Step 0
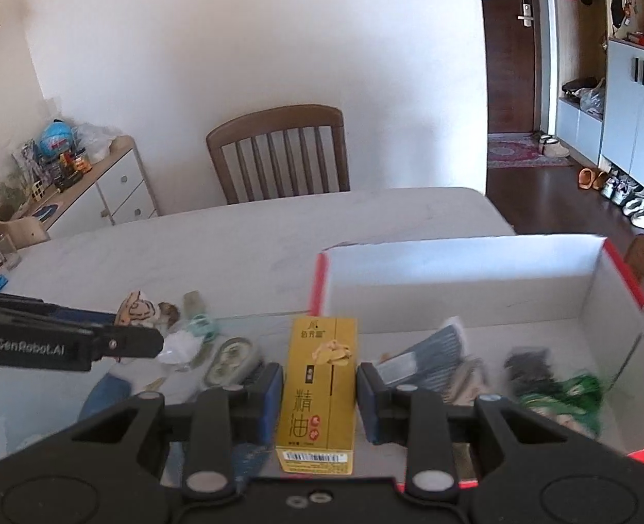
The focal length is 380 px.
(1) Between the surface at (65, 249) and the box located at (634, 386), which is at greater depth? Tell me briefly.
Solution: Probably the surface at (65, 249).
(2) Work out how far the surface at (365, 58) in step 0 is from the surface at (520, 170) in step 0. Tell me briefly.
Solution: I'd say 170.5 centimeters.
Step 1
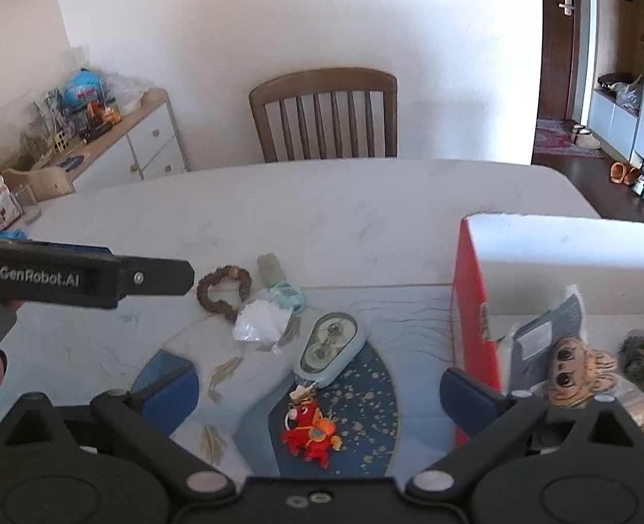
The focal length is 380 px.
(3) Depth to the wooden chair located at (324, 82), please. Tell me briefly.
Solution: Approximately 106.9 centimeters.
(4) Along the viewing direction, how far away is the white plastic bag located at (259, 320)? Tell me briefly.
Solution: It's about 33.5 centimeters away.
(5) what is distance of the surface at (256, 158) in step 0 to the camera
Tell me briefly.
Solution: It's about 125.6 centimeters away.
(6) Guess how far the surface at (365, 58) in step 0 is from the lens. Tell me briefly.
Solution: The surface at (365, 58) in step 0 sits about 111.2 centimeters away.
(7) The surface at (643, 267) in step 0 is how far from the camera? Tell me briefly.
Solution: It's roughly 42.6 centimeters from the lens.
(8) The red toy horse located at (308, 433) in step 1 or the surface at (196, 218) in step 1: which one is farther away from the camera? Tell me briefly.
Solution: It would be the surface at (196, 218) in step 1.
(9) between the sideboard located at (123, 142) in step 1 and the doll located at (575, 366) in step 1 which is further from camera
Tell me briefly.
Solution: I'd go with the sideboard.
